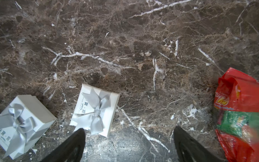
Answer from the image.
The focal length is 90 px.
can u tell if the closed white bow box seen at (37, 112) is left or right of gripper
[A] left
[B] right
[A]
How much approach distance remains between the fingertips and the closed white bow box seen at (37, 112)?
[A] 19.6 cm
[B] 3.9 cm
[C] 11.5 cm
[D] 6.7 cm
[D]
